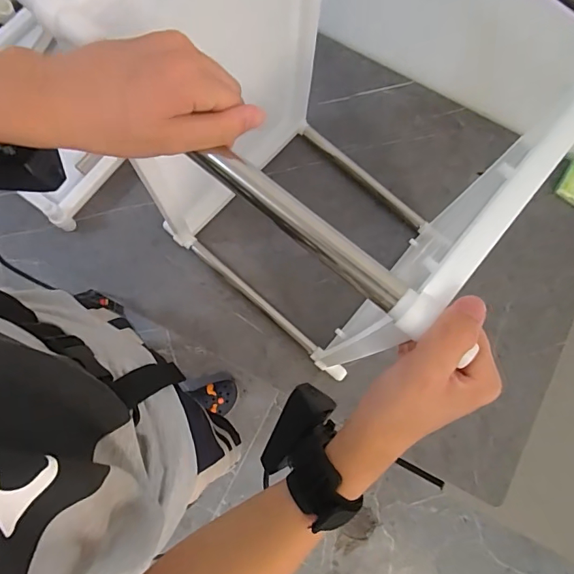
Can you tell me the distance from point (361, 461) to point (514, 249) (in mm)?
585

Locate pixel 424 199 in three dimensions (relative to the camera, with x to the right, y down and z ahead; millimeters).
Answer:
(239, -152, 784)

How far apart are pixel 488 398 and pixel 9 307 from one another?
16.64 inches

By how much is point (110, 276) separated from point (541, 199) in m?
0.724

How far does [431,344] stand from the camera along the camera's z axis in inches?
10.11

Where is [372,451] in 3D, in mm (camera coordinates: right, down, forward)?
(55, 105, 285)

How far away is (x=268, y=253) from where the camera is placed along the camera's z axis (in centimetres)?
73.5

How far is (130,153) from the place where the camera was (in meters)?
0.275

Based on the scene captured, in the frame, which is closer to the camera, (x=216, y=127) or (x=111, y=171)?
(x=216, y=127)

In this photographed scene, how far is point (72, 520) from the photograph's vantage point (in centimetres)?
29.8

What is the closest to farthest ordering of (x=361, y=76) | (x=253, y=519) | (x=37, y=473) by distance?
(x=37, y=473), (x=253, y=519), (x=361, y=76)

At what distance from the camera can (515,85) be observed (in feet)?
2.512

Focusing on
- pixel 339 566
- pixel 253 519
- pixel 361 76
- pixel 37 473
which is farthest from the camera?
pixel 339 566

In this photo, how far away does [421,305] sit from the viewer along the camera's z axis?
0.269m

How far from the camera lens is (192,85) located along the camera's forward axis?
25.3cm

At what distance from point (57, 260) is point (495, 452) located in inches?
28.82

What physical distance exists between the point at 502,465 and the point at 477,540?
82.1 cm

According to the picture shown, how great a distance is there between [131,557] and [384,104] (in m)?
0.757

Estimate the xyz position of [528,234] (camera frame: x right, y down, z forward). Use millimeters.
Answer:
(405, -87, 750)

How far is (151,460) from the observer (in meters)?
0.416

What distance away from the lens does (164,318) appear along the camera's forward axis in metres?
0.694

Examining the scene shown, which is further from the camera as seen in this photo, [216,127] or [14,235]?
[14,235]

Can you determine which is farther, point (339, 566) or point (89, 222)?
point (339, 566)
